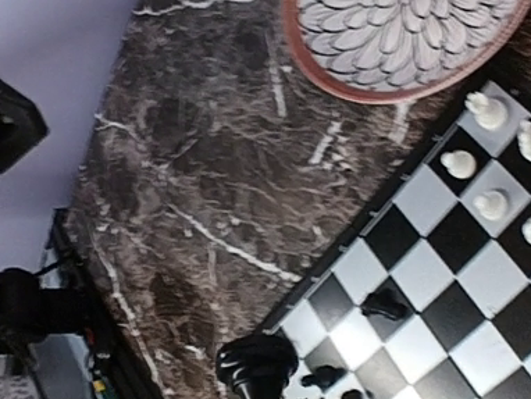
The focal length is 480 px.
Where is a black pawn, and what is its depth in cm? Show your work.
Position in the image: (381, 303)
Edge pixels: (364, 300), (407, 307)
Span in the image = sqrt((407 - 364)^2 + (307 - 300)^2) = 44 px
Real span: about 2.7 cm
Depth = focal length * real span / span in the image = 480 * 2.7 / 44 = 29.5 cm
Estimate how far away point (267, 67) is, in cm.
41.5
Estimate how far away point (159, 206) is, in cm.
51.3
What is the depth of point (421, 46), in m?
0.29
